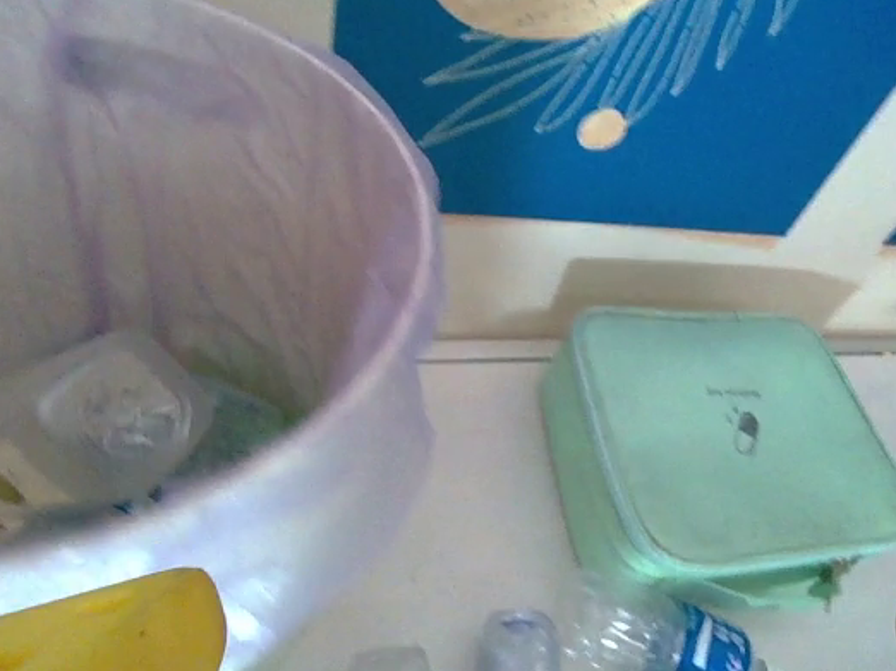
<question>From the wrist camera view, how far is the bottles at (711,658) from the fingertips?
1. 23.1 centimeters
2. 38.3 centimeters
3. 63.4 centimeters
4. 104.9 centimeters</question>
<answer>2.</answer>
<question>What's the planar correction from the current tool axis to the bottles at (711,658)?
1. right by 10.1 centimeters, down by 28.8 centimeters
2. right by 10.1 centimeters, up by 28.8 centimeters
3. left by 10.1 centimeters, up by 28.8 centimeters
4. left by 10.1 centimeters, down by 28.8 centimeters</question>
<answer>1.</answer>
